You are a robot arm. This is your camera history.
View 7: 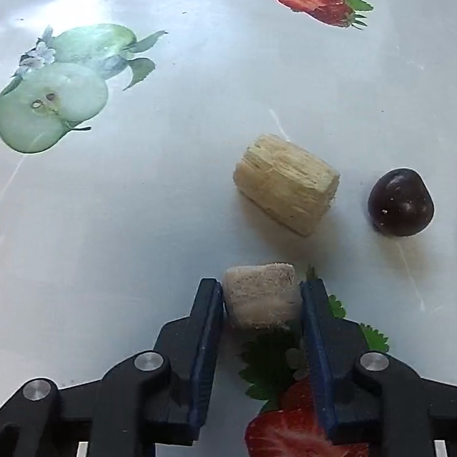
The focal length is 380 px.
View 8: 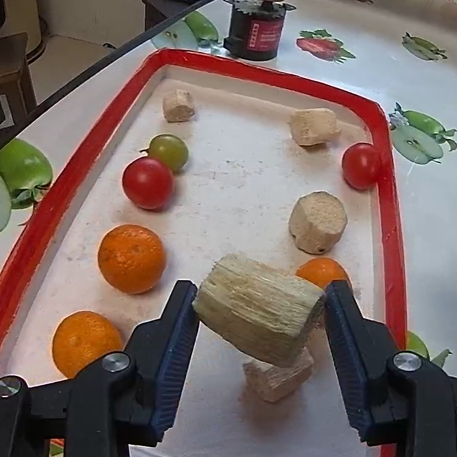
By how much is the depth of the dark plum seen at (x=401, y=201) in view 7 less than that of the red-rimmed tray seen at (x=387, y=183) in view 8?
11.7 centimetres
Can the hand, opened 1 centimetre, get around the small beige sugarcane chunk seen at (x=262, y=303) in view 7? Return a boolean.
false
